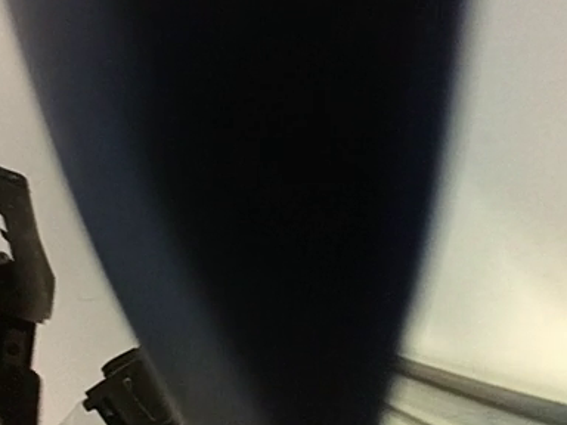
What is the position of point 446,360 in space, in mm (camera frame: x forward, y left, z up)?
(167, -56, -52)

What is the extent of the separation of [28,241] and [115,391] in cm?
32.1

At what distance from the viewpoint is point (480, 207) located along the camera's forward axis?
4.24 inches

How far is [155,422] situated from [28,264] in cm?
31.6

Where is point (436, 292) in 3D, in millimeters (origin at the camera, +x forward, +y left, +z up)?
(147, -45, -25)

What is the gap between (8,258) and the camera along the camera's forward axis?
172 millimetres

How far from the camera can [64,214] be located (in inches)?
25.00

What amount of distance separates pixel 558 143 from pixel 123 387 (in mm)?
437

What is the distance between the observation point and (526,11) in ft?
0.23

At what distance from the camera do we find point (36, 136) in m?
0.63

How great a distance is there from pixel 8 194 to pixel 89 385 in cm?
57.3

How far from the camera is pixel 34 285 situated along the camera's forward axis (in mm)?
174

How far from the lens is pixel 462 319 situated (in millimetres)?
142

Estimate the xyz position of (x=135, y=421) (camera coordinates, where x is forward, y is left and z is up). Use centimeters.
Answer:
(42.5, 13.3, -19.2)

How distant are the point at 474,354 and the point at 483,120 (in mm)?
87

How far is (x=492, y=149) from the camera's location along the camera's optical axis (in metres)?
0.09

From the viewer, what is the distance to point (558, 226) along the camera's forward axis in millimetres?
90
